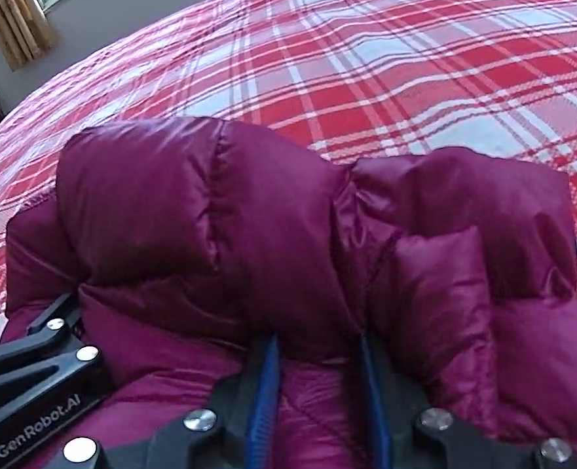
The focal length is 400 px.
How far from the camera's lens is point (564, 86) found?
21.2 cm

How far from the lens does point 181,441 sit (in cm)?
6.8

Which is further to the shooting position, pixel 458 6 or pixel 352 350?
pixel 458 6

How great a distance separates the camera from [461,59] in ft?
0.903

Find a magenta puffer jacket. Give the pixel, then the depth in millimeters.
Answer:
(327,267), 107 millimeters

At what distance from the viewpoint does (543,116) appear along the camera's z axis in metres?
0.198

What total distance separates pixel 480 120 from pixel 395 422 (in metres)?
0.198

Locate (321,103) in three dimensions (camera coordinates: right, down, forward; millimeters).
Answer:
(24, -97, 285)

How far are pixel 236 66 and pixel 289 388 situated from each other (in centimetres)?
37.9

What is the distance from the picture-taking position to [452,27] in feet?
1.072

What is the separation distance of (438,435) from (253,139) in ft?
0.312

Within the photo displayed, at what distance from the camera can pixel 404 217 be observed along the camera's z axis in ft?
0.362

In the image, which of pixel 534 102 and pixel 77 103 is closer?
pixel 534 102

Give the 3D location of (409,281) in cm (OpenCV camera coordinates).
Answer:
(3.1, 1.2, 9.9)

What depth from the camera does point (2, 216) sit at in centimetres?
38.2

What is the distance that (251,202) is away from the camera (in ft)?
0.361

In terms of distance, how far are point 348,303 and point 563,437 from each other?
0.230 feet

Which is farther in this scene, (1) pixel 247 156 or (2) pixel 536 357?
(1) pixel 247 156
